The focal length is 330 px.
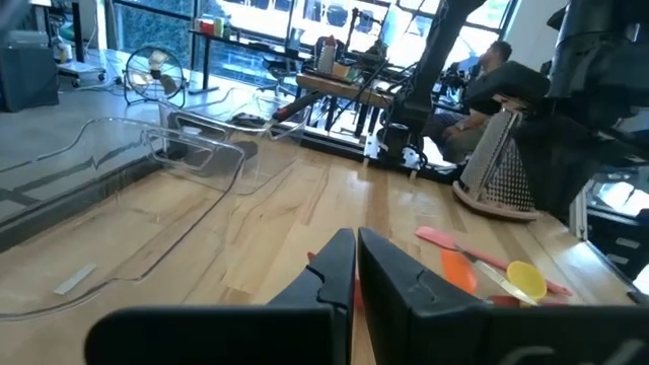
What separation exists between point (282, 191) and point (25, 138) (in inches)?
118.13

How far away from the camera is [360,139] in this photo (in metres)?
0.863

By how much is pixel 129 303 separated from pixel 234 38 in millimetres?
4491

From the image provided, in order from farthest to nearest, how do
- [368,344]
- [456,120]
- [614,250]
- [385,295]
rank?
[456,120] → [614,250] → [368,344] → [385,295]

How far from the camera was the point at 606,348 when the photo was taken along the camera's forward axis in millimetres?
36

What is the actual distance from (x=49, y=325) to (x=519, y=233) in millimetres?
642

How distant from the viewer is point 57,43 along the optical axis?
11.980ft

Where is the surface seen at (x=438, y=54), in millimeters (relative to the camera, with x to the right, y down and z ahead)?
(204, -241, 599)

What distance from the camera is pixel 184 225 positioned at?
388 millimetres

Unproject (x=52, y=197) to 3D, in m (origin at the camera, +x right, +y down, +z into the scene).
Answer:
(-0.298, 0.012, 0.352)

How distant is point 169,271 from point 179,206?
0.127 metres

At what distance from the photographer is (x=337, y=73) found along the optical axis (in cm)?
235.8

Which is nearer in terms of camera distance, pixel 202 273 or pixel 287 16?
pixel 202 273

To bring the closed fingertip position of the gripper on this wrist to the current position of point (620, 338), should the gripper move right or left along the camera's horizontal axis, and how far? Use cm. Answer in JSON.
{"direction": "right", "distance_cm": 2.2}

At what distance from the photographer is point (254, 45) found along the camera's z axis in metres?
4.118

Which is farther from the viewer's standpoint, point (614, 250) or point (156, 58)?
point (156, 58)

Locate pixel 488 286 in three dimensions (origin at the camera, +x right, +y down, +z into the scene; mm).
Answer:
(203, 126, 410)

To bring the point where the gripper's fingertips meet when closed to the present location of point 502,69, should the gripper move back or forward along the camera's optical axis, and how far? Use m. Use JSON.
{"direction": "forward", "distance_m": 0.156}

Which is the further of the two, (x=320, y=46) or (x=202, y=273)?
(x=320, y=46)

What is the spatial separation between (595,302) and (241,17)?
456.6 cm

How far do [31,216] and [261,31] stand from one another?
4341 millimetres

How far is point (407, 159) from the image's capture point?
75.1 cm

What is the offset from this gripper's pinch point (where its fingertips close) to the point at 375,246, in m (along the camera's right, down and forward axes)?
(0.003, -0.003, -0.022)

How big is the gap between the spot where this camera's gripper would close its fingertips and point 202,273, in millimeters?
260

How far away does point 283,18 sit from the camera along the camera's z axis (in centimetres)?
404.8

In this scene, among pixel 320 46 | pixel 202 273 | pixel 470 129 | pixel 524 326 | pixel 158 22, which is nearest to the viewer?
pixel 524 326

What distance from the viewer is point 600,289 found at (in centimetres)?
46.1
